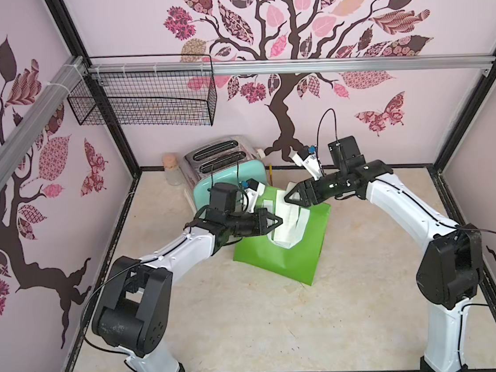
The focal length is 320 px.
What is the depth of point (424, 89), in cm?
104.9
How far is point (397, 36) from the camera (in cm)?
90.9
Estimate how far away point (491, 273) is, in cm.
100.4
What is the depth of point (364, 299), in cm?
90.6
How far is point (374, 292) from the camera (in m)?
0.918
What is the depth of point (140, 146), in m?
1.210
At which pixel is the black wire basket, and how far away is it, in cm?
(98, 98), 97.8 cm
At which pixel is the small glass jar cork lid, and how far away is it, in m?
(171, 161), 1.105 m
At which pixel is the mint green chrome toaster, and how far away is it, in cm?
(233, 159), 100.4 cm
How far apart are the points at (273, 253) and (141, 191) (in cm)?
59.5
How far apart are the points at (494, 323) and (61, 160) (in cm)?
124.1
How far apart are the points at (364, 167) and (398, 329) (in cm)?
47.0
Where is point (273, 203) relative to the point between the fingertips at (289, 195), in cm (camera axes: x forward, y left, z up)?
0.0, 4.3, -1.9
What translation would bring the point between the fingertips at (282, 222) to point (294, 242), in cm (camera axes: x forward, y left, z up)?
-1.3, -3.3, -5.2
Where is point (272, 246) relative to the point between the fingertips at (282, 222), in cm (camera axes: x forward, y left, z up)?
0.1, 2.7, -6.4
